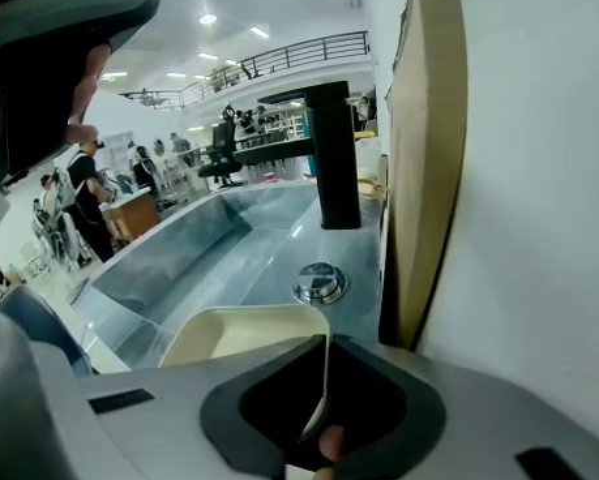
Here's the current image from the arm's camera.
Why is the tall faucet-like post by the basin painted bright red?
It isn't red; the tall post by the basin is black.
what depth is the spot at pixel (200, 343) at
approx. 17 cm
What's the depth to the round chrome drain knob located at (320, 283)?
approx. 17 cm
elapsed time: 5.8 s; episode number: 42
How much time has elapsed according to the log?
The elapsed time is 5.8 s.
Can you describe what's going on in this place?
A gripper is holding the edge of a cream tray beside a glossy grey-blue basin with dark fittings. Behind it is a big, bright white room where several people are standing near equipment and furniture. A railed upper level runs along the back under ceiling lights.
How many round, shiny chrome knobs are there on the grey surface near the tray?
There is one round chrome knob there.
